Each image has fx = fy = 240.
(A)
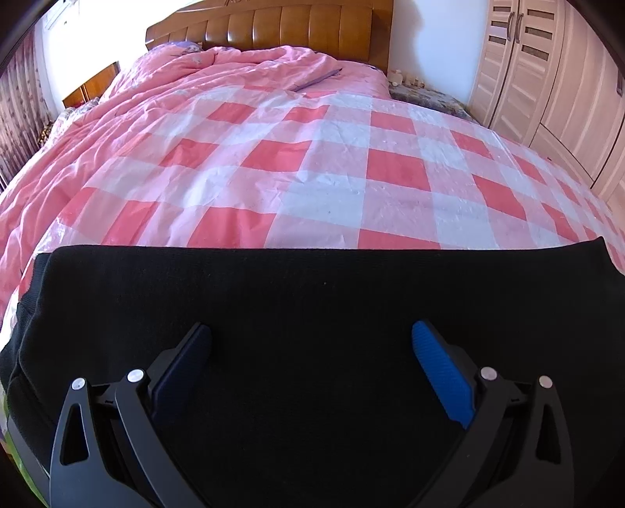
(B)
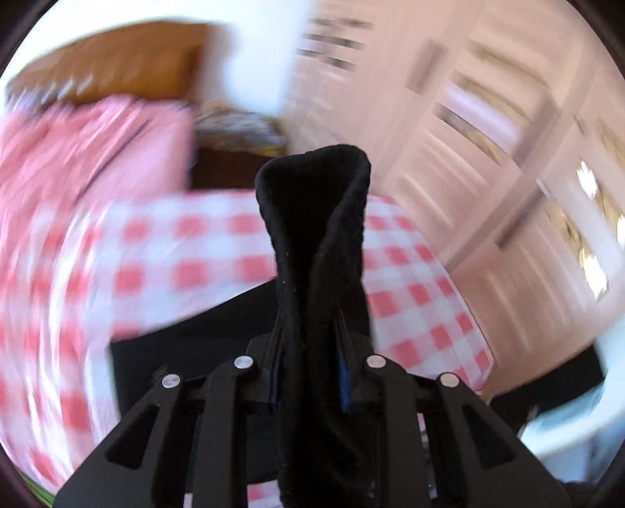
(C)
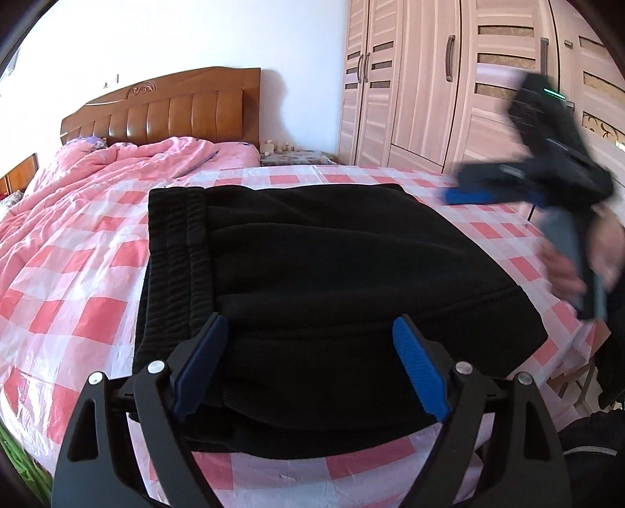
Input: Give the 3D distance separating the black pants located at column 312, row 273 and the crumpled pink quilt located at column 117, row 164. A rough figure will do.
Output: Roughly 129 centimeters in a straight line.
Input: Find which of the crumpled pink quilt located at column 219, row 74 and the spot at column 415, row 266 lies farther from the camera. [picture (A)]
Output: The crumpled pink quilt located at column 219, row 74 is further away.
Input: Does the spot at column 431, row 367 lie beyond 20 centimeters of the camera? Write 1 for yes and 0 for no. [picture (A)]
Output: 0
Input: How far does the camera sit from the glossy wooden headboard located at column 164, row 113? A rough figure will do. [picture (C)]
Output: I'd say 122 centimeters.
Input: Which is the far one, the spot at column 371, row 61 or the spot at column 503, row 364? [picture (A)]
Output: the spot at column 371, row 61
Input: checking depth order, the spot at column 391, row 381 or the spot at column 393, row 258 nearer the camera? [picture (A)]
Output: The spot at column 391, row 381 is the nearer one.
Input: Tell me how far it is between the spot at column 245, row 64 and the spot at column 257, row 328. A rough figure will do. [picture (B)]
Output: Close to 169 centimeters.
